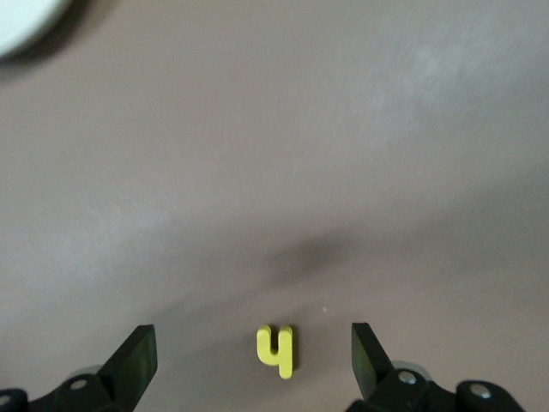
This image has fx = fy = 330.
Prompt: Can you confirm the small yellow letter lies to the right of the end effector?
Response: Yes.

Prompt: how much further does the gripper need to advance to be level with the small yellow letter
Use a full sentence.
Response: Measured along the approach axis, the fingertips are short of the small yellow letter by 5.1 centimetres.

